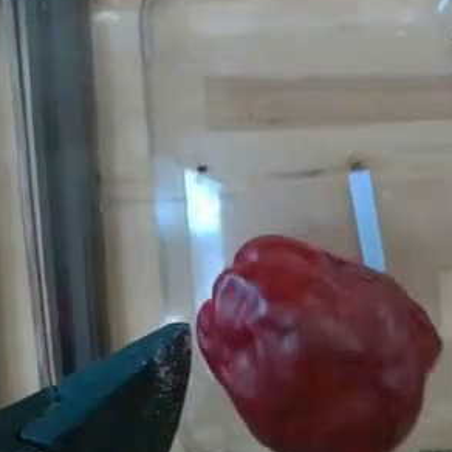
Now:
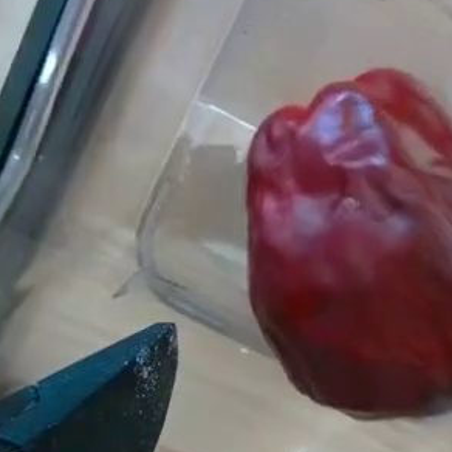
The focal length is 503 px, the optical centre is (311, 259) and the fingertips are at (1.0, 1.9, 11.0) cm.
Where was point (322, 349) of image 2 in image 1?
[299, 440]
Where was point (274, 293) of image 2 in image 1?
[262, 425]
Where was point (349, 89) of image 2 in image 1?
[228, 272]
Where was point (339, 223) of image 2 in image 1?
[263, 360]
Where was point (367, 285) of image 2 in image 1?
[299, 388]
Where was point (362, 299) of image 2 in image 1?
[302, 397]
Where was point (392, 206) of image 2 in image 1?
[281, 332]
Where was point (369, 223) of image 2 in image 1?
[276, 349]
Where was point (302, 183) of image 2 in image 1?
[232, 347]
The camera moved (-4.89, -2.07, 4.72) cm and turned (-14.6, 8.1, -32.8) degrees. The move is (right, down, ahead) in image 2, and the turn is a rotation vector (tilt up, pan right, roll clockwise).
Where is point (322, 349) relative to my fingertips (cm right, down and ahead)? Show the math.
Same point in image 1: (299, 440)
Lens distortion: small
With the camera's turn undone = (299, 440) rotated by (14.6, -8.1, 32.8) degrees = (174, 260)
Shift in x = 174 - 322 = -148 px
Pixels from centre = 174 - 311 = -137 px
Depth = (focal length * move right - pixels from centre * move ahead) / shift = (503 * (-4.89) - (-137) * 4.72) / (-148) = (-2459.67 - (-646.64)) / (-148) = -1813.03 / (-148) = 12.3 cm
Right of the camera = (x - centre x) * depth / focal length = (322 - 311) * 12.3 / 503 = 0.3 cm
Down from the camera = (y - centre y) * depth / focal length = (349 - 259) * 12.3 / 503 = 2.2 cm
From the fingertips = (right, down, depth) - fingertips = (0.3, 2.2, 12.3) - (1.0, 1.9, 11.0) = (-0.7, 0.3, 1.3) cm
If I closed now, would that point be between the fingertips? maybe
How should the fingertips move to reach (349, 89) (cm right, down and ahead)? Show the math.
Same point in image 1: (228, 272)
Lens distortion: small
With the camera's turn undone = (228, 272) rotated by (14.6, -8.1, 32.8) degrees = (196, 75)
Shift in x = 196 - 349 = -153 px
Pixels from centre = 196 - 311 = -115 px
Depth = (focal length * move right - pixels from centre * move ahead) / shift = (503 * (-4.89) - (-115) * 4.72) / (-153) = (-2459.67 - (-542.8)) / (-153) = -1916.87 / (-153) = 12.5 cm
Right of the camera = (x - centre x) * depth / focal length = (349 - 311) * 12.5 / 503 = 0.9 cm
Down from the camera = (y - centre y) * depth / focal length = (89 - 259) * 12.5 / 503 = -4.2 cm
From the fingertips = (right, down, depth) - fingertips = (0.9, -4.2, 12.5) - (1.0, 1.9, 11.0) = (-0.1, -6.1, 1.5) cm
If I closed now, would that point be between the fingertips? no
